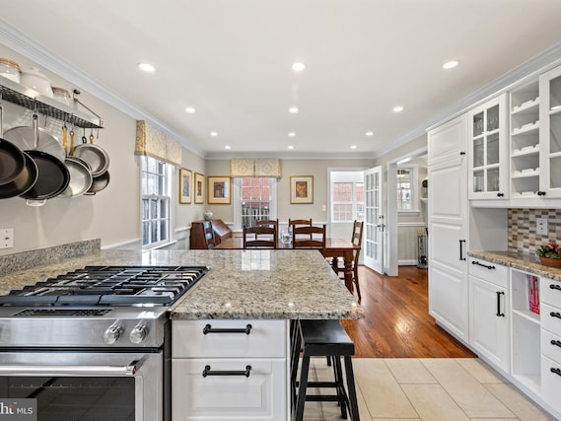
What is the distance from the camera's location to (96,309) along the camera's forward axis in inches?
41.2

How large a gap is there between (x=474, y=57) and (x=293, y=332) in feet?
7.67

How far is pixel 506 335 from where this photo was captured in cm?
199

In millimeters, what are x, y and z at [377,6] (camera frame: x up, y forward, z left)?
(1103, 1523, -522)

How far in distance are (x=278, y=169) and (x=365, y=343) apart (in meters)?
3.87

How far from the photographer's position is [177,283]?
1286 mm

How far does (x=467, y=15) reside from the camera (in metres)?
1.60

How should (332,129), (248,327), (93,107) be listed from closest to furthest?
(248,327) → (93,107) → (332,129)

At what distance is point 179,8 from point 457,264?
2.82 meters

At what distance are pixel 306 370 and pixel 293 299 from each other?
365mm

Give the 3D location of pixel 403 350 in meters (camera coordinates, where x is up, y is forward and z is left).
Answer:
(-1.24, 2.49, -1.09)

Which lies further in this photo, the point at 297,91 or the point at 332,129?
the point at 332,129

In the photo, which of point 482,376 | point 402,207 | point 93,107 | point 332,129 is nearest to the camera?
point 482,376

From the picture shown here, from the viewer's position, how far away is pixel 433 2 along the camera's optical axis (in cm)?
150

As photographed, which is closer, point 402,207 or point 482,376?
point 482,376

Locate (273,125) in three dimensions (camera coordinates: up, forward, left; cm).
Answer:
(115, 385, 9)

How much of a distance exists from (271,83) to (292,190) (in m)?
3.53

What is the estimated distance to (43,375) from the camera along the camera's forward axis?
3.13 feet

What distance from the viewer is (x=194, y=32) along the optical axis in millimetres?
1763

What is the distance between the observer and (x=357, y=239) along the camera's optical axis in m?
4.35

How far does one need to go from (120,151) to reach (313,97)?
2001 mm

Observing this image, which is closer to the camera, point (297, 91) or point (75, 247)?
point (75, 247)

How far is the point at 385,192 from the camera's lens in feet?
16.5
